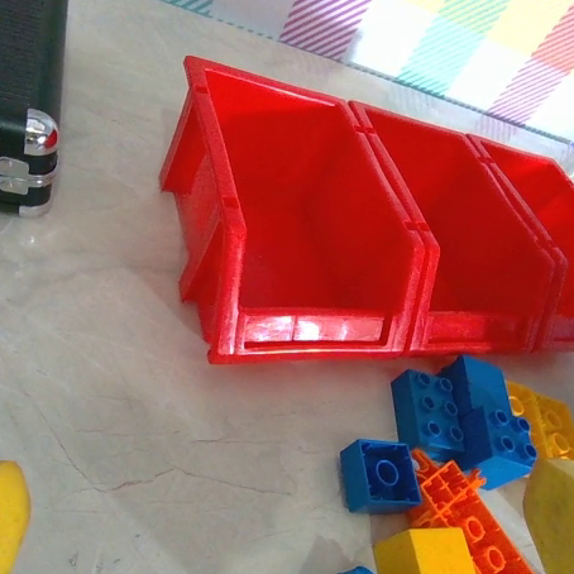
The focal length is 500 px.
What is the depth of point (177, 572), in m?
0.205
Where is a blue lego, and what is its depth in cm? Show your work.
Pixel: (381, 484)
Opposite edges: (375, 440), (384, 512)
Size in pixels = sqrt((384 - 375)^2 + (512 - 440)^2) = 73 px
Actual size: about 3.4 cm
Depth = focal length * actual size / size in pixels = 500 * 3.4 / 73 = 23.3 cm
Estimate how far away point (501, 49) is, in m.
0.660
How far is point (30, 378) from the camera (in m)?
0.226
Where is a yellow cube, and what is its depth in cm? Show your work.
Pixel: (425, 564)
Opposite edges: (377, 567), (473, 564)
Size in pixels = sqrt((473 - 377)^2 + (567 - 564)^2) = 96 px
Actual size: about 4.4 cm
Depth = focal length * actual size / size in pixels = 500 * 4.4 / 96 = 22.9 cm
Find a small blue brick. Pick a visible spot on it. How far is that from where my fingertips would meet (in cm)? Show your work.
Where the fingertips would meet: at (275, 488), depth: about 9.3 cm
Small blue brick: at (501, 450), depth: about 26.6 cm
Ahead = object depth - fingertip depth = 26.6 - 9.3 = 17.3 cm
Right of the fingertips: about 12.4 cm
Down from the fingertips: about 4.6 cm
Straight-line distance = sqrt(ahead^2 + right^2 + down^2) = sqrt(17.3^2 + 12.4^2 + 4.6^2) = 21.8 cm
